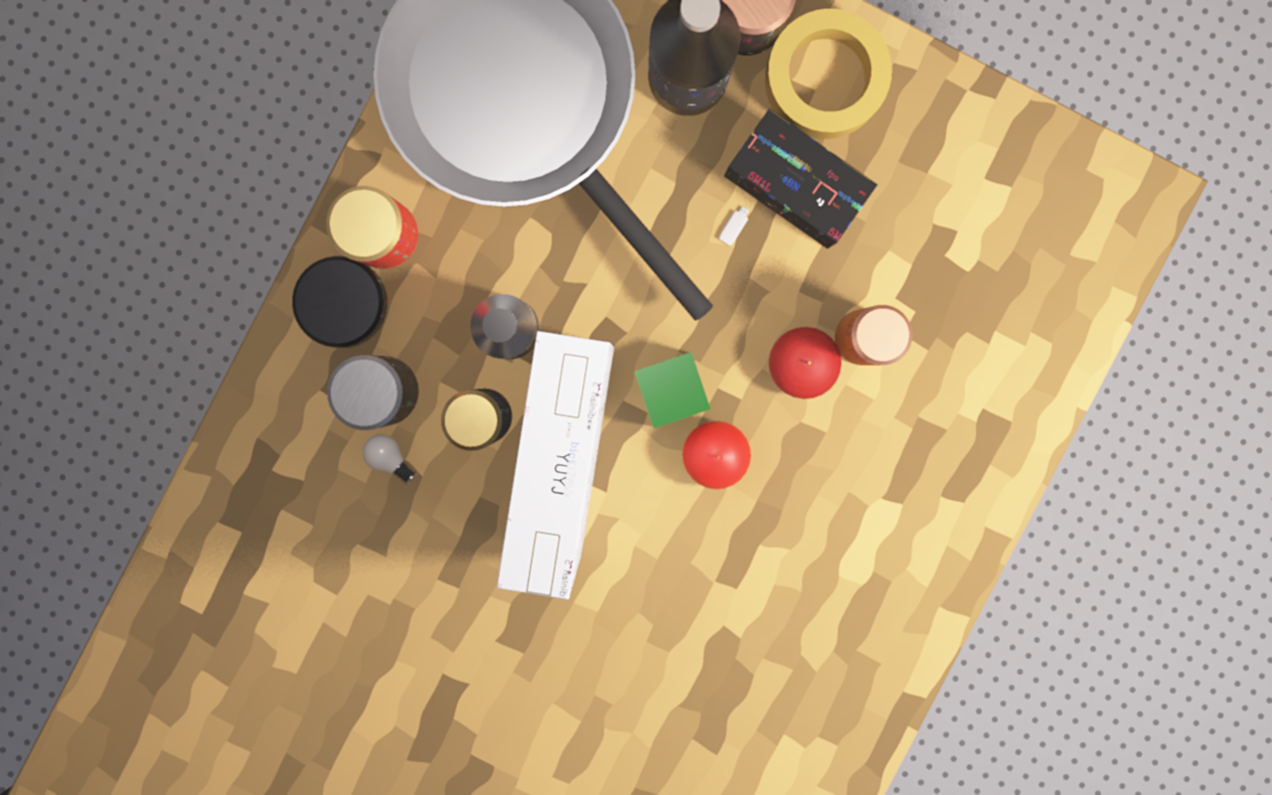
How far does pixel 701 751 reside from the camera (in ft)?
5.267

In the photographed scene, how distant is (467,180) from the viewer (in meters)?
1.579

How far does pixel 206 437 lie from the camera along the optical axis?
160.0 centimetres

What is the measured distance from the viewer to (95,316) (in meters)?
2.364

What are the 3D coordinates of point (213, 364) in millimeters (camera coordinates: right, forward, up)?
(-592, 2365, 47)

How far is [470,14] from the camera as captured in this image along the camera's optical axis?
158.9 centimetres

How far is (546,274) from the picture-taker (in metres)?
1.598

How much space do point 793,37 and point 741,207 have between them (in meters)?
0.163

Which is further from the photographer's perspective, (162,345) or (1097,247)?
(162,345)

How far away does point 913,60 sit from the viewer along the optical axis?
159.4 centimetres

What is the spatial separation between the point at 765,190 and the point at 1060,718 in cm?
117.0

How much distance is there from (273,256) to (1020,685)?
3.958ft

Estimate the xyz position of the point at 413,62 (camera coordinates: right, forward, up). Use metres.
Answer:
(-0.209, 1.590, 0.316)

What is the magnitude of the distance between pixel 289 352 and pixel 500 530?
0.856 ft

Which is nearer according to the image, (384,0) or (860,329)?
(860,329)

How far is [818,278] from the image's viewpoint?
1.598m
